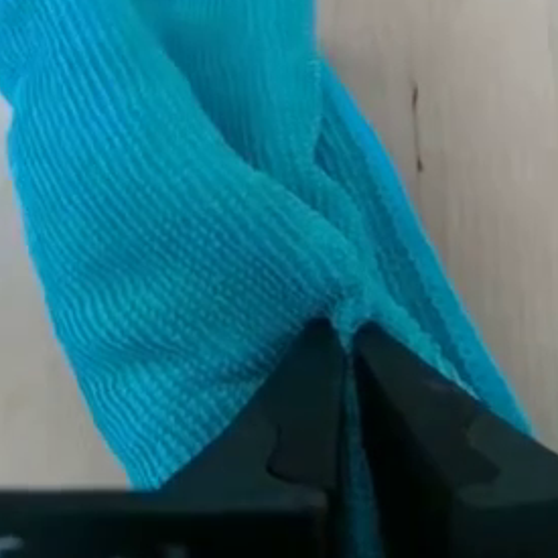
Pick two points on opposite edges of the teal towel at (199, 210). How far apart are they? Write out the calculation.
Actual size ~ 6.2 cm
Endpoints: (42, 284), (370, 131)
Apparent size = sqrt((370 - 42)**2 + (284 - 131)**2) = 362 px
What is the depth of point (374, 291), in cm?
10.2
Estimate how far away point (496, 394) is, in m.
0.09
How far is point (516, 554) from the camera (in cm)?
4.8
